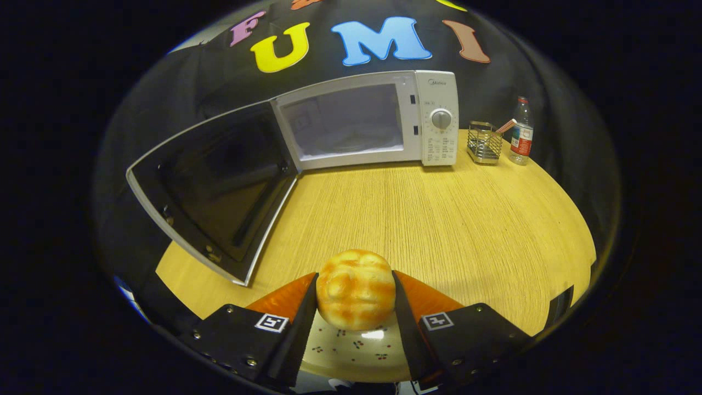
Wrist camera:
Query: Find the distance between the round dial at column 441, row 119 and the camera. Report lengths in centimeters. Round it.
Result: From the lens, the round dial at column 441, row 119 is about 26 centimeters away.
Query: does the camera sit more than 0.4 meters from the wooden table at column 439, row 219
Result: No
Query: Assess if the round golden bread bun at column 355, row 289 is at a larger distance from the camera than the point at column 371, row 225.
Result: No
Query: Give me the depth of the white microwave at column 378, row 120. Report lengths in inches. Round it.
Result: From where the picture was taken, the white microwave at column 378, row 120 is about 13 inches away.
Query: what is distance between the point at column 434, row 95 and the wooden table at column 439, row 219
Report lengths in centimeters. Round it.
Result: The point at column 434, row 95 and the wooden table at column 439, row 219 sit about 24 centimeters from each other.
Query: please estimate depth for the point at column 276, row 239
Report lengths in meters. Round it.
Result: The point at column 276, row 239 appears at a camera distance of 0.30 meters.
